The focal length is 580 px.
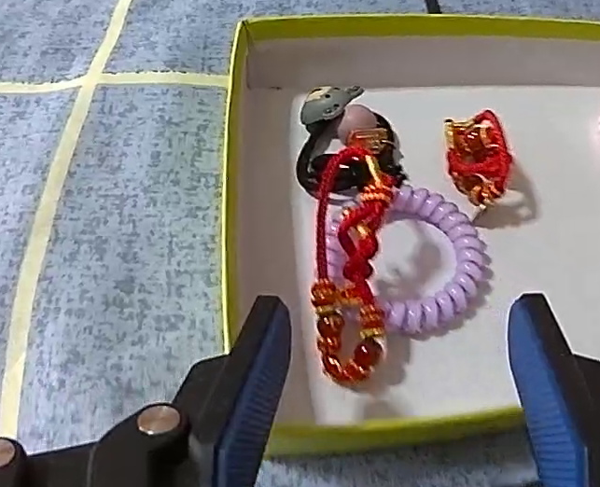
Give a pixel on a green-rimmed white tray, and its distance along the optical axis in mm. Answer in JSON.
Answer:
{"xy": [499, 29], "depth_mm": 208}

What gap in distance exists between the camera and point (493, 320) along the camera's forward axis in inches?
6.62

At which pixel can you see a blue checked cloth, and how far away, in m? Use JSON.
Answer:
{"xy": [51, 192], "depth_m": 0.194}

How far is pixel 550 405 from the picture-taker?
84mm

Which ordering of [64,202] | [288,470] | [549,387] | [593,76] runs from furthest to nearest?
1. [593,76]
2. [64,202]
3. [288,470]
4. [549,387]

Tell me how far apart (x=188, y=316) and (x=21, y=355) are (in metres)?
0.06

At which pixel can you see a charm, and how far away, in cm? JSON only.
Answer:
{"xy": [326, 106], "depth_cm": 20.1}

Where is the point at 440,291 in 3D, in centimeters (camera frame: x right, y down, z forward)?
(4.1, 1.5, 16.6)

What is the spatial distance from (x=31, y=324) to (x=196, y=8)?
0.17 m

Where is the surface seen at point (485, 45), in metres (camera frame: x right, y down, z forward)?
(0.074, -0.080, 0.213)

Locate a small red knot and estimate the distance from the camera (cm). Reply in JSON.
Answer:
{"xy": [478, 160], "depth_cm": 18.8}

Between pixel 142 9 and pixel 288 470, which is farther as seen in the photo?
pixel 142 9

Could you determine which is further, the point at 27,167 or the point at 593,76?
the point at 593,76

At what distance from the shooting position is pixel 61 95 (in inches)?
8.75

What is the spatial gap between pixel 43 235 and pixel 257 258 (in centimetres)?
7.6

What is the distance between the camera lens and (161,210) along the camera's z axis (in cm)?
19.3

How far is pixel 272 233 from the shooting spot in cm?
18.6

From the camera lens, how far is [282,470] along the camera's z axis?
147mm

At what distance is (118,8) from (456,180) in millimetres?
185

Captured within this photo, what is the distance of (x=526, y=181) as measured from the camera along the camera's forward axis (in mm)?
198

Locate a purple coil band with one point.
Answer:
(439,257)

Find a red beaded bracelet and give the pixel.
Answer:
(350,257)

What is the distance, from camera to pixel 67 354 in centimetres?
16.2
